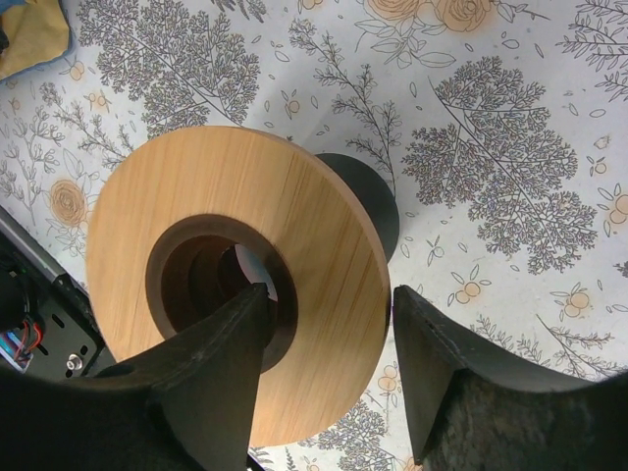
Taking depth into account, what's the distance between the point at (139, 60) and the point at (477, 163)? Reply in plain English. Going straight from the point at (139, 60) to the point at (477, 163) covers 244 mm.
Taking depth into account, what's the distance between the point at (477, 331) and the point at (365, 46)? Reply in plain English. Going straight from the point at (477, 331) to the point at (365, 46) covers 191 mm.
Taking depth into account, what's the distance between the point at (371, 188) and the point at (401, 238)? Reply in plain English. Going straight from the point at (371, 188) to the point at (401, 238) covers 40 mm.
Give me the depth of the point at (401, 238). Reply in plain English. Relative to the camera, the point at (401, 238) sits at a depth of 271 mm.
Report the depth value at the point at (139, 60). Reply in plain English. In this image, the depth of the point at (139, 60) is roughly 309 mm.
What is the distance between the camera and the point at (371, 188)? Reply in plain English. The point at (371, 188) appears at a camera distance of 258 mm.
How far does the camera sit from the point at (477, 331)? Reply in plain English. The point at (477, 331) lies at roughly 267 mm from the camera.
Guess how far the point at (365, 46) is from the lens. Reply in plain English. The estimated depth of the point at (365, 46) from the camera is 255 mm.
